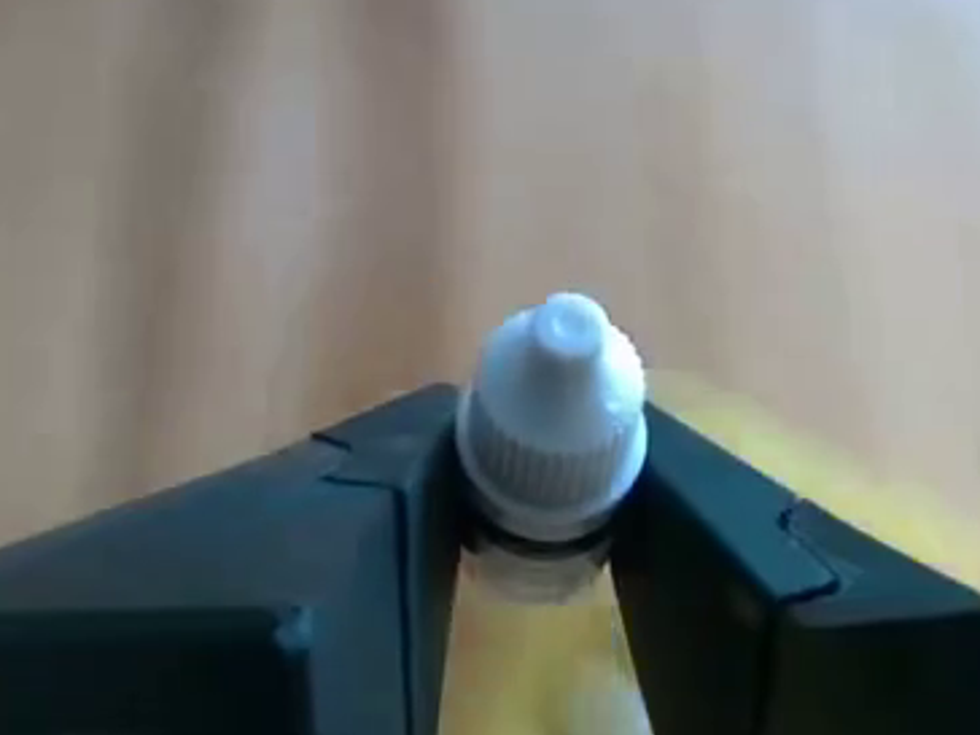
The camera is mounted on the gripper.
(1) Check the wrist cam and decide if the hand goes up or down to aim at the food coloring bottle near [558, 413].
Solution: up
